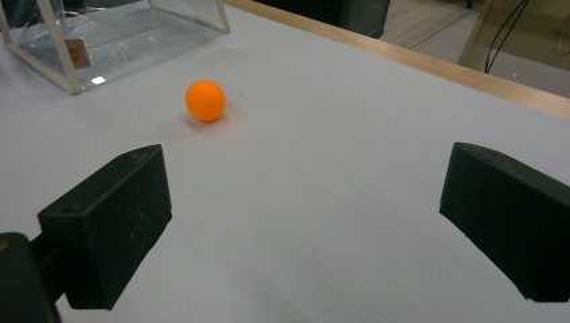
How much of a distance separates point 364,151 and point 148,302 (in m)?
0.203

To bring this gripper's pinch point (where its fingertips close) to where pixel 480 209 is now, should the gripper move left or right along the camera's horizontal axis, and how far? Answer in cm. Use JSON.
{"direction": "right", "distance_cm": 4.3}

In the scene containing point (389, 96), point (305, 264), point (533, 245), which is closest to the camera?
point (533, 245)

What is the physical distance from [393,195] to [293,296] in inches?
4.31

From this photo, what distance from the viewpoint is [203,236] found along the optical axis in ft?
0.675

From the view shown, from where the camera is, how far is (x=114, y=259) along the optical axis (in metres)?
0.065

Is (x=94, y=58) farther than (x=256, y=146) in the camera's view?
Yes

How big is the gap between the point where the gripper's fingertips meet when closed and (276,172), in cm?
13.6

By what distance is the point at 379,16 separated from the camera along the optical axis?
2.045 m

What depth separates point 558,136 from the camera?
275 millimetres

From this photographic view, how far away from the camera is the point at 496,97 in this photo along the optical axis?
0.328m

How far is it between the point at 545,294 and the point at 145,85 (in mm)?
393

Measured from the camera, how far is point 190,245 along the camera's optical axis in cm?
20.1

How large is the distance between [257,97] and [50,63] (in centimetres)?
28.4

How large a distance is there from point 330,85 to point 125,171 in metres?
0.311

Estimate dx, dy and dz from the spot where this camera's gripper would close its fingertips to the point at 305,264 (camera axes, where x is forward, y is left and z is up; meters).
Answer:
(0.077, -0.005, -0.058)

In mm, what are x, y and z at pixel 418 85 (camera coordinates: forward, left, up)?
(350, -163, 93)

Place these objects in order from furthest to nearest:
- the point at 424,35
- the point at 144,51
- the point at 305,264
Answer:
the point at 424,35
the point at 144,51
the point at 305,264

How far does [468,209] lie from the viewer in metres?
0.081

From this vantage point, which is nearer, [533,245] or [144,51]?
[533,245]

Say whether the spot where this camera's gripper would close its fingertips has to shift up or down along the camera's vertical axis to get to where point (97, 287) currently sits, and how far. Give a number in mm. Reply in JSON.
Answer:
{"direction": "down", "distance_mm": 18}

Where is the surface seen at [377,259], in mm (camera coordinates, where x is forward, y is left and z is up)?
(190, -61, -63)

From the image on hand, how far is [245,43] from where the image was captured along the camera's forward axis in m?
0.444

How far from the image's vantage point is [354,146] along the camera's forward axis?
0.271m

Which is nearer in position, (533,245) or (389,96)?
(533,245)

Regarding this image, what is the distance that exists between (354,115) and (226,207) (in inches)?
6.63

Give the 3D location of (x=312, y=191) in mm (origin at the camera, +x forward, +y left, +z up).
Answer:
(232, -23, -23)
